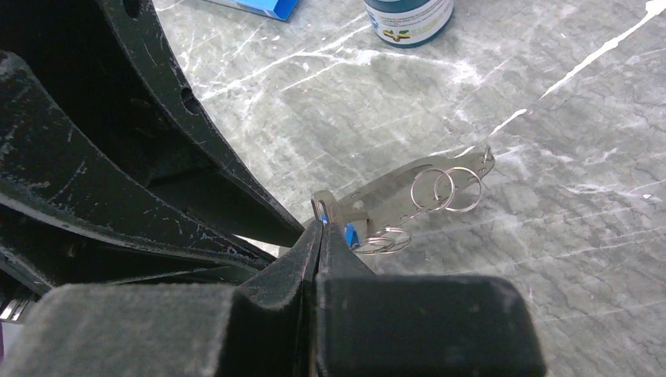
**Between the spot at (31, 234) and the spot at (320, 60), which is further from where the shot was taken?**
spot at (320, 60)

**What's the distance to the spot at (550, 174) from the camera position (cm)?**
21.3

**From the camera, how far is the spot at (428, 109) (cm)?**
24.9

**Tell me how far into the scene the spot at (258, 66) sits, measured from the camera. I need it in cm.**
31.3

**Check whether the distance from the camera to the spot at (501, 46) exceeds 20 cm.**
Yes

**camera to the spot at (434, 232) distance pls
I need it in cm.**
22.8

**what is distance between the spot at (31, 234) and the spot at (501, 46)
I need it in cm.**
27.3

